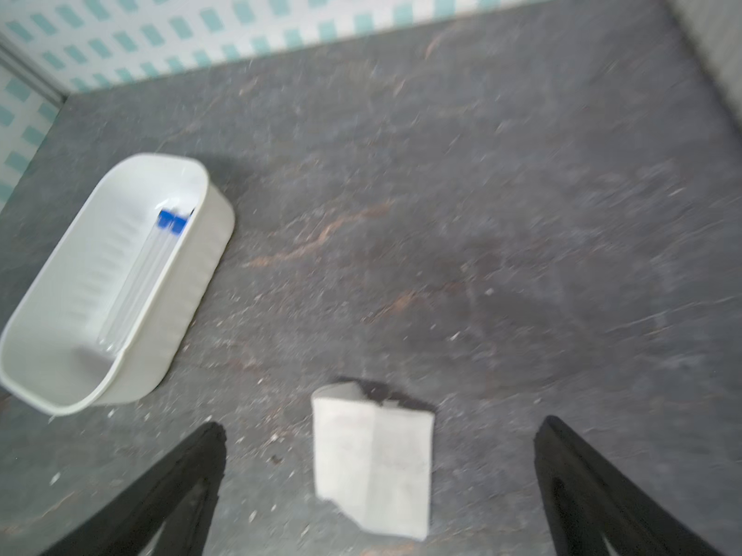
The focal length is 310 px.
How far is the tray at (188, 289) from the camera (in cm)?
34.0
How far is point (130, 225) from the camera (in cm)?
38.6
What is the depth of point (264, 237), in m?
0.360
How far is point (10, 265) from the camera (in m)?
0.456
